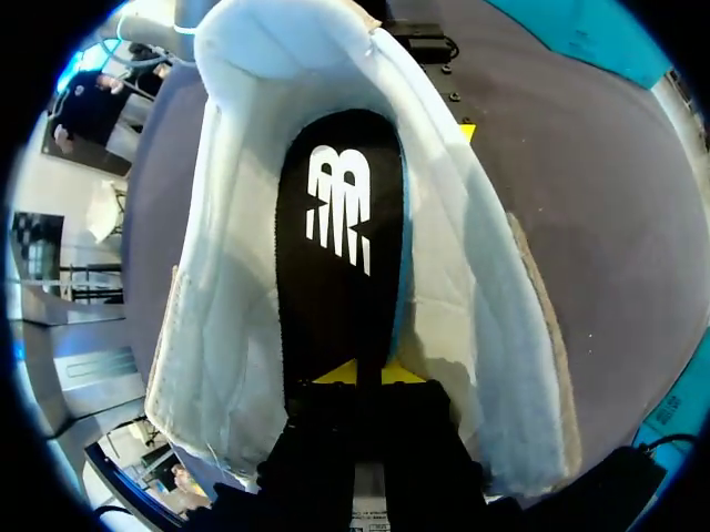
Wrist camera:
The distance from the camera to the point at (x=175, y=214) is 17.1 centimetres.
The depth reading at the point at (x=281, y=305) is 9.9 centimetres.
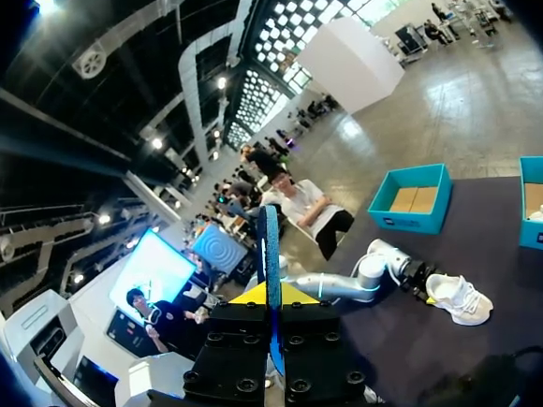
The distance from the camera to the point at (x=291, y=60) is 565.3 centimetres.
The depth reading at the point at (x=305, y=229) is 202.7 centimetres.
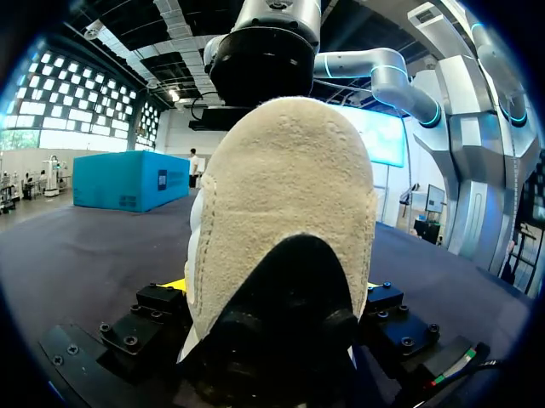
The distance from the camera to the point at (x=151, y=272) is 13.8 centimetres.
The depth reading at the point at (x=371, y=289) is 7.3 centimetres.
